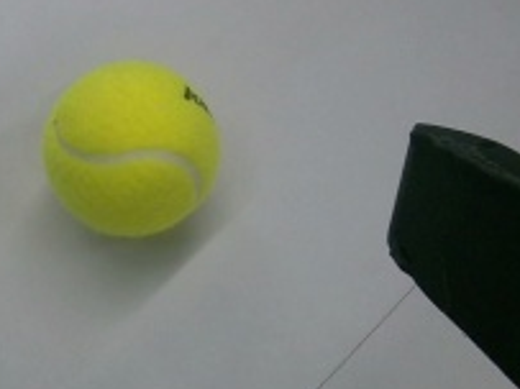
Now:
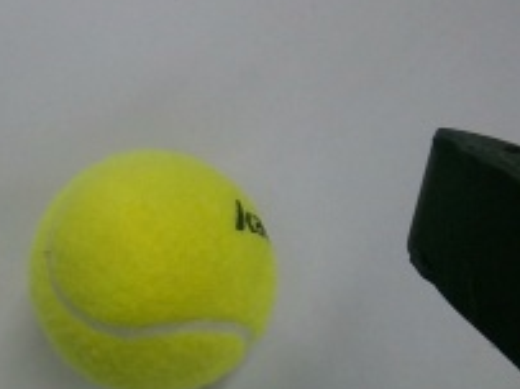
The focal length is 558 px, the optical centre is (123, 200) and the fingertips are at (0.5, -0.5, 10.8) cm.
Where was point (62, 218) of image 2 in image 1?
[66, 97]
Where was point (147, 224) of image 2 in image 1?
[123, 89]
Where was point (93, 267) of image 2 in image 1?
[85, 117]
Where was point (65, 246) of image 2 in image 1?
[67, 110]
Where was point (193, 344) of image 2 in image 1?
[154, 169]
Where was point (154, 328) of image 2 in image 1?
[127, 155]
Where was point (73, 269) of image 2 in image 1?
[72, 123]
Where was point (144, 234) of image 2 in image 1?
[120, 94]
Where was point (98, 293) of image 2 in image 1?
[88, 133]
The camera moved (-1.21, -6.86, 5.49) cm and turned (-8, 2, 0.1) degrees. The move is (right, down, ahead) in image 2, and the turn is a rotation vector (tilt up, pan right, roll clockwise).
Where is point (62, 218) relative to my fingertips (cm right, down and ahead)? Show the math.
Match in image 1: (66, 97)
Lens distortion: small
Without the rotation = (66, 97) rotated by (8, -2, -0.1) degrees = (43, 13)
Disparity in y = 13 - 218 = -205 px
Pixels from centre = 13 - 200 = -187 px
Depth = (focal length · move down - pixels from centre · move ahead) / disparity = (558 · (-6.86) - (-187) · 5.49) / (-205) = (-3827.88 - (-1026.63)) / (-205) = -2801.25 / (-205) = 13.7 cm
Right of the camera = (x - centre x) · depth / focal length = (62 - 123) · 13.7 / 558 = -1.5 cm
Down from the camera = (y - centre y) · depth / focal length = (218 - 200) · 13.7 / 558 = 0.4 cm
From the fingertips = (right, down, depth) - fingertips = (-1.5, 0.4, 13.7) - (0.5, -0.5, 10.8) = (-2.0, 0.9, 2.9) cm
Between the fingers? no
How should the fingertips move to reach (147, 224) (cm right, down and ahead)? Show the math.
Match in image 1: (123, 89)
Lens distortion: small
Without the rotation = (123, 89) rotated by (8, -2, -0.1) degrees = (103, 5)
Disparity in y = 5 - 224 = -219 px
Pixels from centre = 5 - 200 = -195 px
Depth = (focal length · move down - pixels from centre · move ahead) / disparity = (558 · (-6.86) - (-195) · 5.49) / (-219) = (-3827.88 - (-1070.55)) / (-219) = -2757.33 / (-219) = 12.6 cm
Right of the camera = (x - centre x) · depth / focal length = (147 - 123) · 12.6 / 558 = 0.5 cm
Down from the camera = (y - centre y) · depth / focal length = (224 - 200) · 12.6 / 558 = 0.5 cm
From the fingertips = (right, down, depth) - fingertips = (0.5, 0.5, 12.6) - (0.5, -0.5, 10.8) = (0.0, 1.0, 1.8) cm
Between the fingers? maybe
